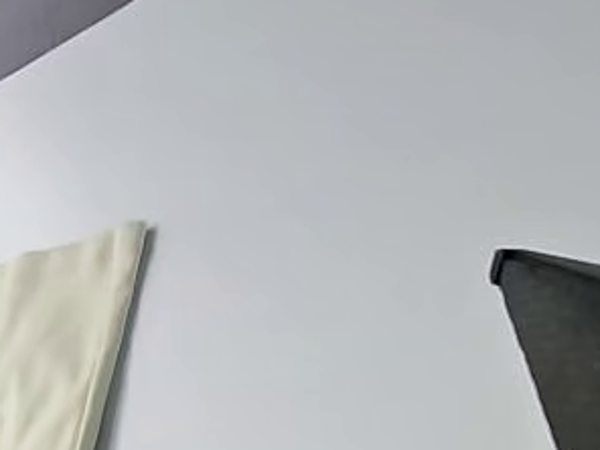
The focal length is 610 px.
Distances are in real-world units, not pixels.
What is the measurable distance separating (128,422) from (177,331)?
44 mm

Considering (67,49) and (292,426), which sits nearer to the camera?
(292,426)

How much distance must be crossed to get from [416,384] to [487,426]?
25 millimetres

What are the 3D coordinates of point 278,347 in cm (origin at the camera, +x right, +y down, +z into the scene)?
(-0.9, 4.9, 24.5)

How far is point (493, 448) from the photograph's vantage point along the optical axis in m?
0.197

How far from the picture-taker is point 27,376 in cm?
28.0

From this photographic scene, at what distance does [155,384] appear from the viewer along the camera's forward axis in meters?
0.252

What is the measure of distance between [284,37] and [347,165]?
126 mm

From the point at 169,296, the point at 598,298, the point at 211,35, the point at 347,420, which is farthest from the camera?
the point at 211,35

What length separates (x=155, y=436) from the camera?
9.32 inches

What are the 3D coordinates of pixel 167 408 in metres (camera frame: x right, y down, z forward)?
(-0.053, 0.074, 0.243)

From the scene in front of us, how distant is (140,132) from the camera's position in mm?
372

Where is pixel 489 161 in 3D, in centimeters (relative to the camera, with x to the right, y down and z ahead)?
(7.6, -2.6, 26.7)

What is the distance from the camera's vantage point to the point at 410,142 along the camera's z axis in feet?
0.949

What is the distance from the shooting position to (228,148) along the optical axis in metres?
0.333

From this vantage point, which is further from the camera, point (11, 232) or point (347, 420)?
point (11, 232)

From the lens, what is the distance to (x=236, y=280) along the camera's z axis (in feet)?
0.897

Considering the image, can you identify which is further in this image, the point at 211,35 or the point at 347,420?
the point at 211,35

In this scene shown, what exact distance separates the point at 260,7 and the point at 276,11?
1.5cm

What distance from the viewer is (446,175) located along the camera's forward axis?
0.270 meters

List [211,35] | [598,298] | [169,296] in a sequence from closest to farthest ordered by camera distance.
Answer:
[598,298] → [169,296] → [211,35]

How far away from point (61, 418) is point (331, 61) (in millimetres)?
231

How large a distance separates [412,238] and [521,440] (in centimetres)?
8.7
